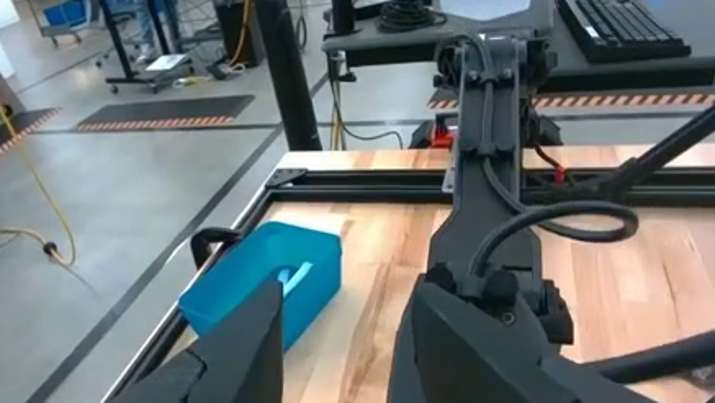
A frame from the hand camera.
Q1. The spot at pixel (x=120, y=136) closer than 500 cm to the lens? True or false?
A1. True.

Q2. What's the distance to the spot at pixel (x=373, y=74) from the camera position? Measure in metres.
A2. ~3.875 m.

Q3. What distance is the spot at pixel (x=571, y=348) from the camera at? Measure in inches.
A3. ~21.7 in.

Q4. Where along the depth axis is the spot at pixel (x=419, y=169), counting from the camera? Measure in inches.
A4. ~34.4 in.

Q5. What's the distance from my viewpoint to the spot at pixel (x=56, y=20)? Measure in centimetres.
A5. ~549.4 cm.

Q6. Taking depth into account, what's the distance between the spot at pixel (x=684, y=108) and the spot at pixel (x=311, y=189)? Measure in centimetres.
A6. ~264.3 cm.

